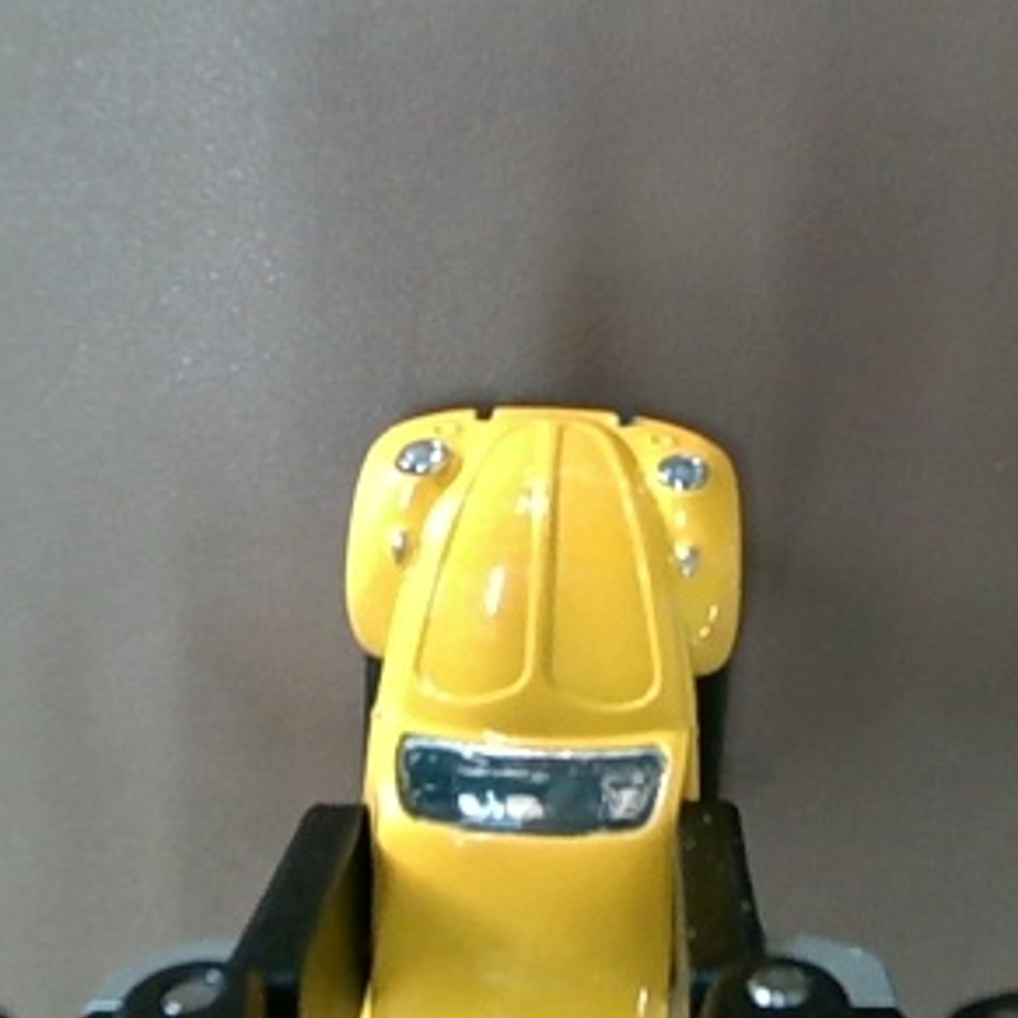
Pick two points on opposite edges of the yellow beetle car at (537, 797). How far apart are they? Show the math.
Actual size ≈ 3.5 cm
Opposite edges: (365, 797), (683, 797)
Size in pixels = 683 - 365 = 318 px
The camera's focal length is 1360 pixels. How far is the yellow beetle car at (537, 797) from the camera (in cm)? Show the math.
Distance from the camera = focal length × actual size / size in pixels = 1360 × 3.5 / 318 = 15.0 cm
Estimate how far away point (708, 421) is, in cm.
17.9
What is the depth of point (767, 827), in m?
0.19
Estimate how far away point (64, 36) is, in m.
0.17
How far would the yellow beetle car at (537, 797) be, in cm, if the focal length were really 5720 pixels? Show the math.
Distance from the camera = focal length × actual size / size in pixels = 5720 × 3.5 / 318 = 63.0 cm
